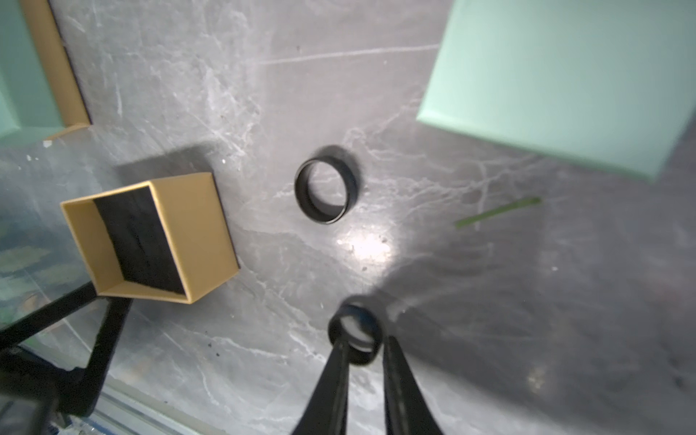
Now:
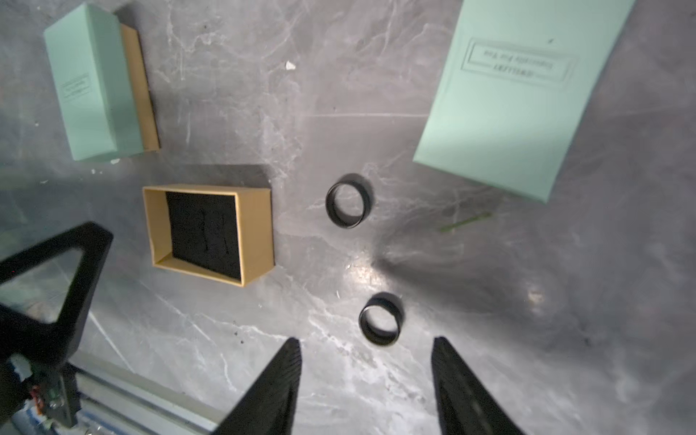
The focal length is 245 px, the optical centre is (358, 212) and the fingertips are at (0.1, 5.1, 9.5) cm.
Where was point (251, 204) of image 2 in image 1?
[181, 198]
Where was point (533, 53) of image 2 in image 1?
out of view
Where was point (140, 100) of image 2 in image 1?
[50, 61]
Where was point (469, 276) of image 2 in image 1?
[500, 288]
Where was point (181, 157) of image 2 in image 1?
[117, 134]
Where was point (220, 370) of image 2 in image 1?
[199, 382]
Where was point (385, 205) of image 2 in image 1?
[378, 189]
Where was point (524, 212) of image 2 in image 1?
[593, 195]
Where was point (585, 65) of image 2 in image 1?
out of view
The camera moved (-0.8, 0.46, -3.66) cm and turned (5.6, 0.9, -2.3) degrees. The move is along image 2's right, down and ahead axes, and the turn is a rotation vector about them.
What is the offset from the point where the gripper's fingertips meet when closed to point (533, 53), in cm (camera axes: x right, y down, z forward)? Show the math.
In image 1: out of view, so can't triangulate
Estimated depth ≈ 8.4 cm
Right of the camera ≈ 6.0 cm
Down from the camera ≈ -5.1 cm
Offset = (right, down, depth) - fingertips = (6.0, -5.1, 8.4) - (0.1, 5.1, 9.5) = (5.9, -10.2, -1.1) cm
Would closing now pinch that exact spot? no
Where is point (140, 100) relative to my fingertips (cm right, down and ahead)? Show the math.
In image 1: (50, 61)
Lens distortion: small
Without the rotation = (50, 61) rotated by (-5.6, -0.9, 2.3) degrees = (63, 78)
Disparity in x = 63 - 140 = -77 px
Pixels from centre = 63 - 358 = -295 px
Depth = (focal length × move right - pixels from centre × move ahead) / disparity = (245 × (-0.8) - (-295) × (-3.66)) / (-77) = (-196 - 1079.7) / (-77) = -1275.7 / (-77) = 16.6 cm
Right of the camera ≈ -14.9 cm
Down from the camera ≈ -7.1 cm
Offset = (right, down, depth) - fingertips = (-14.9, -7.1, 16.6) - (0.1, 5.1, 9.5) = (-15.0, -12.2, 7.1) cm
Would closing now pinch that exact spot? no
